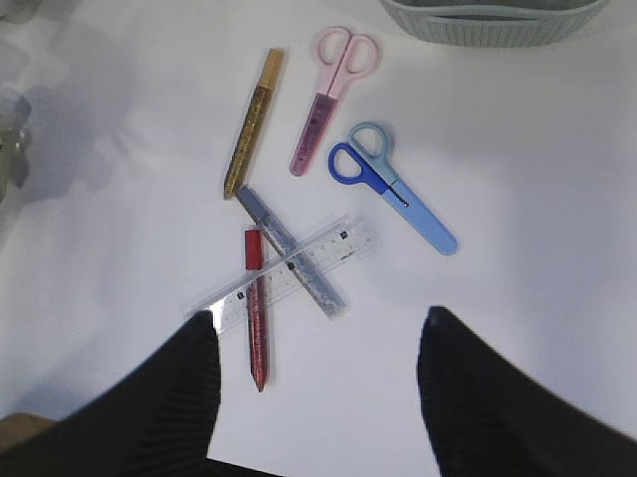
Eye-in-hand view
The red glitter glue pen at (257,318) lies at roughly 39.9 cm from the camera.
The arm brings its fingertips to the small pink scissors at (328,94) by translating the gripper 1.6 cm to the right, 0.1 cm up and 30.4 cm forward.
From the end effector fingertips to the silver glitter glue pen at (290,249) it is 27.5 cm.
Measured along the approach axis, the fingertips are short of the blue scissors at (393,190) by 25.0 cm.
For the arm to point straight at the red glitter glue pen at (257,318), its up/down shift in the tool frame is 16.5 cm down.
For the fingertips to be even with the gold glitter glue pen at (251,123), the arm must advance 30.3 cm.
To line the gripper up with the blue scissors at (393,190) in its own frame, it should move 6.4 cm to the right and 6.2 cm down.
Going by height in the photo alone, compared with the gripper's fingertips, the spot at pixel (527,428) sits lower.
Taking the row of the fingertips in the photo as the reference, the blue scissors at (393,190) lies above it.
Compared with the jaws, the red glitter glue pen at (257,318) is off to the left.
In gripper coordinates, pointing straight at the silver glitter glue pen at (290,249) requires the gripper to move down.
